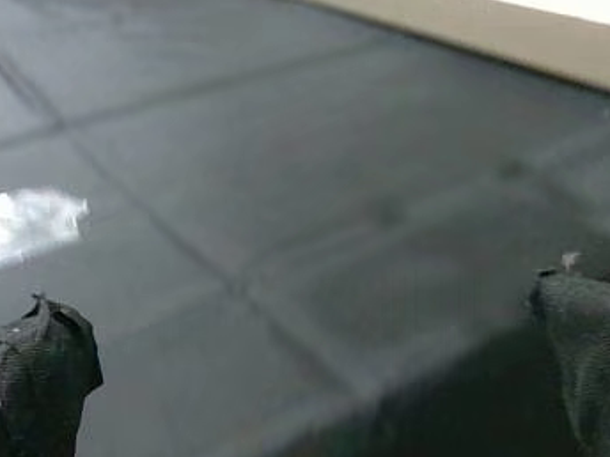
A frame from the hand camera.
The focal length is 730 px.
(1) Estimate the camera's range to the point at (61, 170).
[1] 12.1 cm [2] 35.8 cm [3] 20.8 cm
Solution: 2
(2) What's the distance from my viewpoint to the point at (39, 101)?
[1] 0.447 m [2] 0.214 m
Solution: 1
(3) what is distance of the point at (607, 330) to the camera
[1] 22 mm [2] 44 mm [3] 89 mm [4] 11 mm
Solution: 3
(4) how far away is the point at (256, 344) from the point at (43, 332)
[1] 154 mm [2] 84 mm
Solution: 1
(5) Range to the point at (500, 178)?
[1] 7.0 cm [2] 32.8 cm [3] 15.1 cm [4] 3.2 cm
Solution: 2
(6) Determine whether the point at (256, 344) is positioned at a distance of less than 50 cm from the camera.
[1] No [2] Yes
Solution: 2
